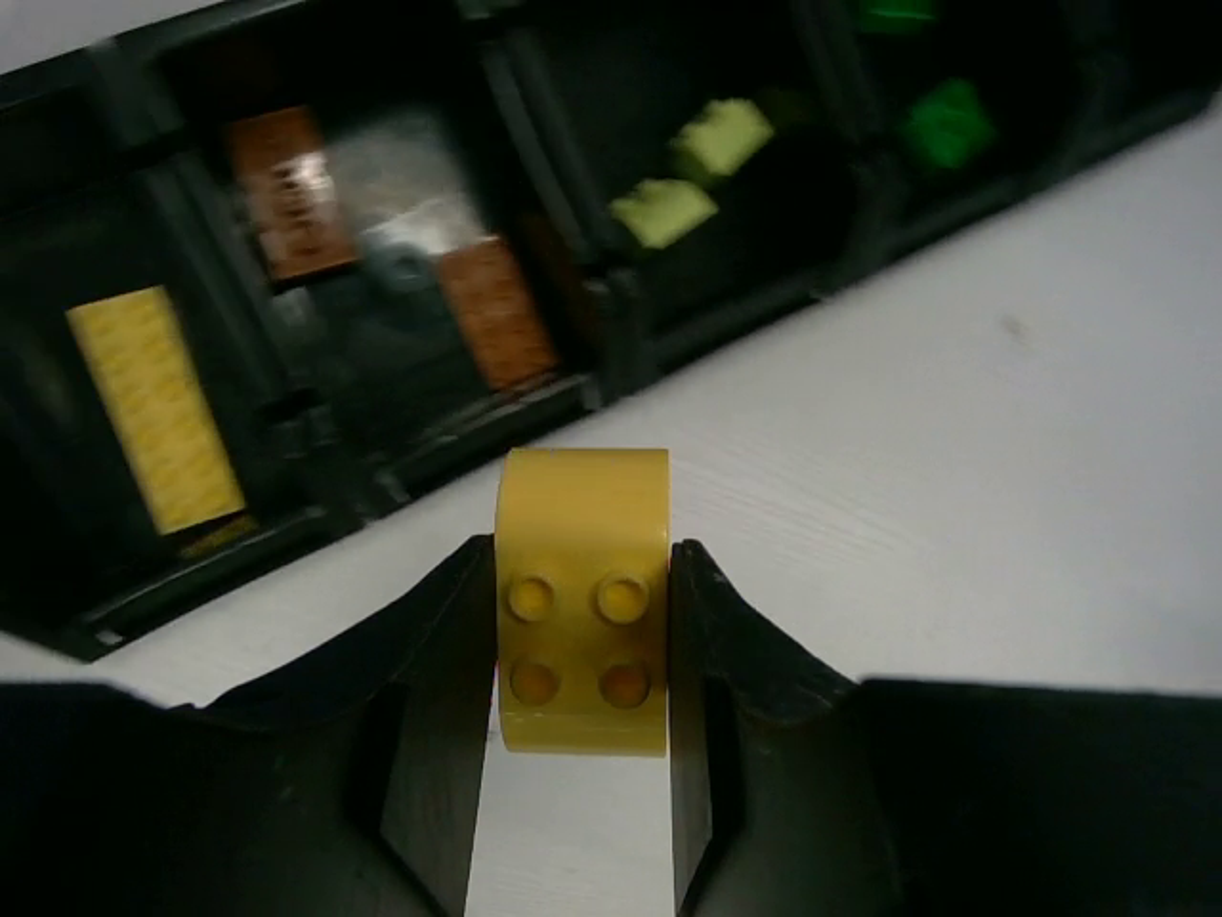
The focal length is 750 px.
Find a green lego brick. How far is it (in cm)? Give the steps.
Position in the image: (948, 132)
Opposite edges: (916, 152), (982, 104)
Apparent span = sqrt((982 - 916)**2 + (152 - 104)**2) = 82 px
True span ~ 4.1 cm
Depth = focal length * true span / apparent span = 750 * 4.1 / 82 = 37.5 cm
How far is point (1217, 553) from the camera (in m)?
0.47
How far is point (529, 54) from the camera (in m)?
0.26
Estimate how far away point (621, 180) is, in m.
0.35
